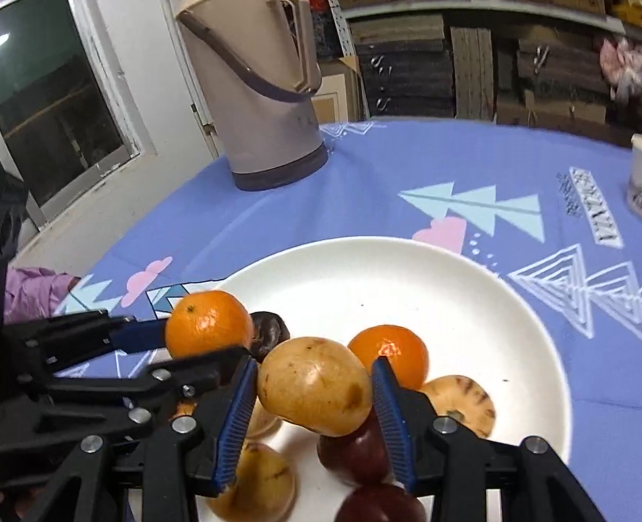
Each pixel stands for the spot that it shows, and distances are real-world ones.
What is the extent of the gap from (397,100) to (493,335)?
51.12 inches

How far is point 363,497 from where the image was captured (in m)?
0.102

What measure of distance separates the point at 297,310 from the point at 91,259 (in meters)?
1.223

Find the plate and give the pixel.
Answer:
(421, 282)

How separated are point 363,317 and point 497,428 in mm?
118

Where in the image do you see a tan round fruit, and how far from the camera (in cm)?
(312, 386), 10.1 cm

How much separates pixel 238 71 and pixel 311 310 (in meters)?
0.308

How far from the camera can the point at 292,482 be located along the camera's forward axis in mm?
123

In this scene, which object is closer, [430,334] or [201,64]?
[430,334]

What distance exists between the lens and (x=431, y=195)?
1.110 feet

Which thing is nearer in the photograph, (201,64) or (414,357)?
(414,357)

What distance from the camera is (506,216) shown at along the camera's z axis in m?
0.283

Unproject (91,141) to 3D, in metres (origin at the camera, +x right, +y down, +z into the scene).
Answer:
(-1.008, -0.556, 1.069)

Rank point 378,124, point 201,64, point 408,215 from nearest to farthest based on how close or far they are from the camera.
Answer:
point 408,215 < point 201,64 < point 378,124

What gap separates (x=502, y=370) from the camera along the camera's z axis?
0.513ft

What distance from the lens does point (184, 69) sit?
1.222 meters

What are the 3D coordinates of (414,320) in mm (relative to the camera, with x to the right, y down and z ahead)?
(63, 40, 206)

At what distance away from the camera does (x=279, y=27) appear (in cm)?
34.1

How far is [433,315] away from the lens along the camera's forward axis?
8.00 inches
